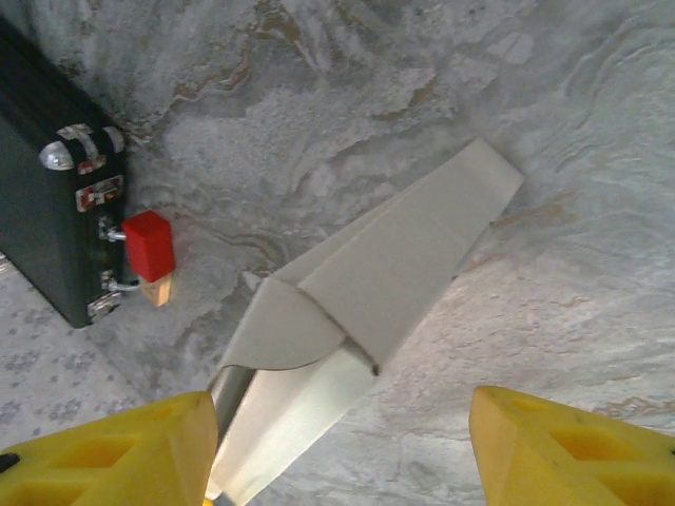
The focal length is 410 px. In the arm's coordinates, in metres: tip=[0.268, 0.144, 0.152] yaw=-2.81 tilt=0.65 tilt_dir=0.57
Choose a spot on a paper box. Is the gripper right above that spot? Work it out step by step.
Paper box: pixel (324, 324)
Spot straight below the gripper: (363, 384)
Offset right in the image ≈ -0.011 m
Offset up in the image ≈ 0.013 m
Image right, in the arm's axes = (cos(yaw), sin(yaw)) = (cos(-2.81), sin(-2.81)) = (-0.946, -0.326)
Image up, in the arm's axes = (-sin(yaw), cos(yaw)) = (0.326, -0.946)
Move = offset right × image right + offset up × image up = -0.011 × (-0.946, -0.326) + 0.013 × (0.326, -0.946) = (0.015, -0.009) m
New position = tip + move = (0.268, 0.144) + (0.015, -0.009) = (0.283, 0.135) m
Length of the move = √(0.015² + (-0.009)²) = 0.017 m
Lined up (within 0.02 m)? 0.017 < 0.02, so yes
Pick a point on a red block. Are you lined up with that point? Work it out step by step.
Red block: pixel (149, 231)
Spot straight below the gripper: (363, 384)
Offset right in the image ≈ -0.292 m
Offset up in the image ≈ -0.101 m, ignoring height (the point only appears above the landing spot because of the viewpoint)
Image right, in the arm's axes = (cos(yaw), sin(yaw)) = (cos(-2.81), sin(-2.81)) = (-0.946, -0.326)
Image up, in the arm's axes = (-sin(yaw), cos(yaw)) = (0.326, -0.946)
Move = offset right × image right + offset up × image up = -0.292 × (-0.946, -0.326) + (-0.101) × (0.326, -0.946) = (0.243, 0.191) m
New position = tip + move = (0.268, 0.144) + (0.243, 0.191) = (0.511, 0.335) m
Length of the move = √(0.243² + 0.191²) = 0.309 m
Lined up (within 0.02 m)? 0.309 ≥ 0.02, so no
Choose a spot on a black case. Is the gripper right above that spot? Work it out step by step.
Black case: pixel (61, 150)
Spot straight below the gripper: (363, 384)
Offset right in the image ≈ -0.310 m
Offset up in the image ≈ -0.018 m, ignoring height (the point only appears above the landing spot because of the viewpoint)
Image right, in the arm's axes = (cos(yaw), sin(yaw)) = (cos(-2.81), sin(-2.81)) = (-0.946, -0.326)
Image up, in the arm's axes = (-sin(yaw), cos(yaw)) = (0.326, -0.946)
Move = offset right × image right + offset up × image up = -0.310 × (-0.946, -0.326) + (-0.018) × (0.326, -0.946) = (0.287, 0.118) m
New position = tip + move = (0.268, 0.144) + (0.287, 0.118) = (0.555, 0.262) m
Length of the move = √(0.287² + 0.118²) = 0.310 m
Lined up (within 0.02 m)? 0.310 ≥ 0.02, so no
